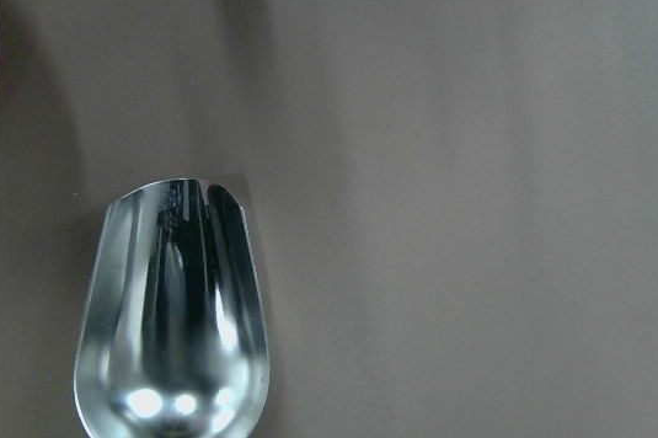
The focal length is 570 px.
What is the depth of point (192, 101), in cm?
30.7
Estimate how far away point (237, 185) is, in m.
0.31
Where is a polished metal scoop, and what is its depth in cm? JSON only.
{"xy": [171, 369], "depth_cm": 29.6}
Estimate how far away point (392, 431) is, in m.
0.34
